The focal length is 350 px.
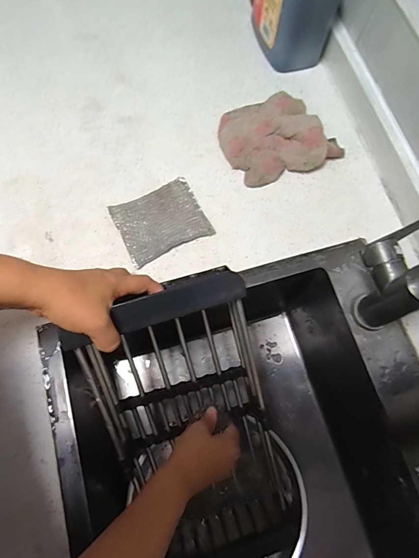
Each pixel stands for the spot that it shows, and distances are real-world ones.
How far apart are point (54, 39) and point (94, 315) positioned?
485 mm

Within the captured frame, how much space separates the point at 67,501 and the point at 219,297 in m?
0.270

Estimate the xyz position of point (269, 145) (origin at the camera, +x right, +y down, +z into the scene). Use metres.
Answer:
(0.084, -0.187, 0.495)

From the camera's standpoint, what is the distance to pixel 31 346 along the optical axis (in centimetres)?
41.9

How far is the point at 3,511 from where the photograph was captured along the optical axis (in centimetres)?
36.5

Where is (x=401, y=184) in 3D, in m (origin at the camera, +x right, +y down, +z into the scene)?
(0.275, -0.136, 0.507)

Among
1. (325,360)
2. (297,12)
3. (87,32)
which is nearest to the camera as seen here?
(297,12)

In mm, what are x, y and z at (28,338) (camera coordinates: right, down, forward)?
(-216, 70, 421)

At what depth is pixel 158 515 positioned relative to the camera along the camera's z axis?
335 millimetres

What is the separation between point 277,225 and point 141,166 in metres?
0.205

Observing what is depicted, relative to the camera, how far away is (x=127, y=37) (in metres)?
0.545

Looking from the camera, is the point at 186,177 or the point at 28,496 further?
the point at 186,177

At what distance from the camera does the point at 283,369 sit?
24.75 inches

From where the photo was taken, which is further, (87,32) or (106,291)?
(87,32)

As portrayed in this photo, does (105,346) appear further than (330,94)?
No

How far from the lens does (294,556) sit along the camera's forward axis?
477 mm

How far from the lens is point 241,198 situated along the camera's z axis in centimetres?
48.5

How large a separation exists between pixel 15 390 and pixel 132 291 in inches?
7.34

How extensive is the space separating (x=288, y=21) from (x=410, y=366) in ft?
1.592

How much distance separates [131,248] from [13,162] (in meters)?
0.210

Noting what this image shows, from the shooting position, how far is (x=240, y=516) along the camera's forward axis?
48.9 cm

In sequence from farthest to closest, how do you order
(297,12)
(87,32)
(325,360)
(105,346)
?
(325,360) → (87,32) → (297,12) → (105,346)

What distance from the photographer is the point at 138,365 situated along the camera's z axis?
0.616m
